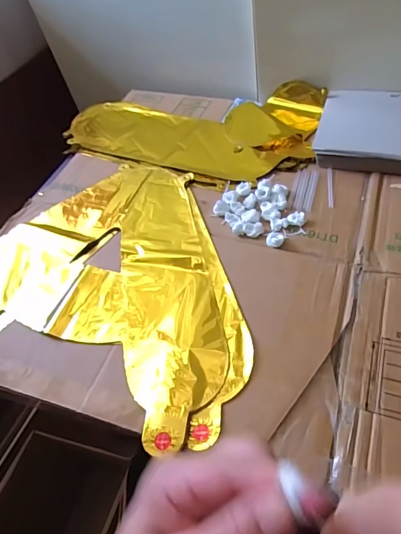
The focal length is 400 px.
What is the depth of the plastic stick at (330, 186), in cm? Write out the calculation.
Endpoints: (329, 168), (331, 208)
True size ≈ 5.5 cm
Size in the image = sqrt((331 - 329)^2 + (208 - 168)^2) = 40 px
Depth = focal length * true size / size in the image = 400 * 5.5 / 40 = 55.0 cm
